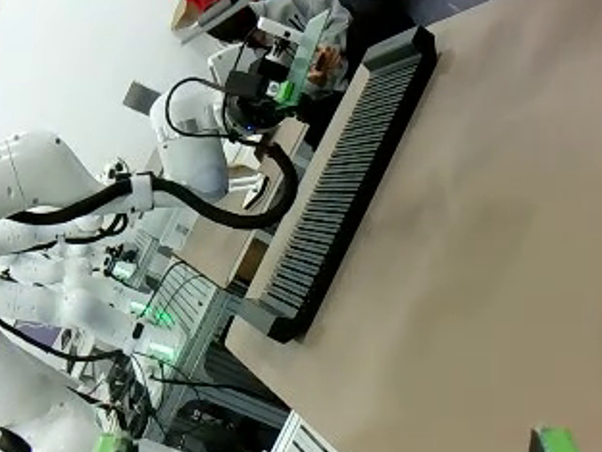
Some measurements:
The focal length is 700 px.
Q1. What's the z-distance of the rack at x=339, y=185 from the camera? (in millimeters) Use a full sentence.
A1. From the viewpoint of this photo, the rack at x=339, y=185 is 990 millimeters away.

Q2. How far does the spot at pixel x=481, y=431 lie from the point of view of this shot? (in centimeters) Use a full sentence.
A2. Measured from the camera, the spot at pixel x=481, y=431 is 50.8 centimeters away.

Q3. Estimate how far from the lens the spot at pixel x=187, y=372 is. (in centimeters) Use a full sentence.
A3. Seen from the camera, the spot at pixel x=187, y=372 lies at a depth of 209.4 centimeters.

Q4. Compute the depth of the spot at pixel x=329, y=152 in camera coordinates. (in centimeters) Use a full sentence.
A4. The range from the camera to the spot at pixel x=329, y=152 is 117.9 centimeters.

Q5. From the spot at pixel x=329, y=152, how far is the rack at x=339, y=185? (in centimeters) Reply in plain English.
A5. Straight-line distance, the spot at pixel x=329, y=152 to the rack at x=339, y=185: 20.0 centimeters.

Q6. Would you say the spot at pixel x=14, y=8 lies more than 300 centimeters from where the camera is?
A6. yes

